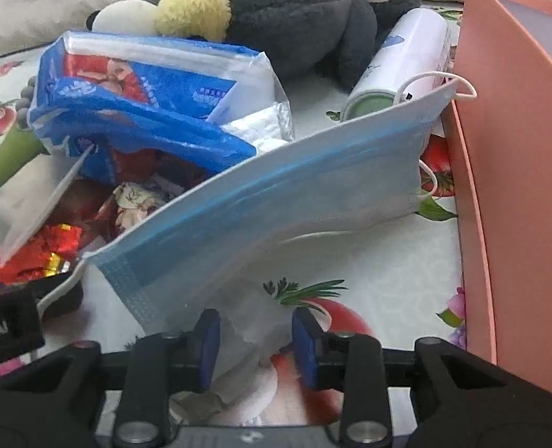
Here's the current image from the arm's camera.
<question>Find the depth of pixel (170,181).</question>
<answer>8.2 inches or so.</answer>
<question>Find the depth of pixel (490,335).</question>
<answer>5.5 inches or so.</answer>
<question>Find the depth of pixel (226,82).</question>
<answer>7.5 inches or so.</answer>
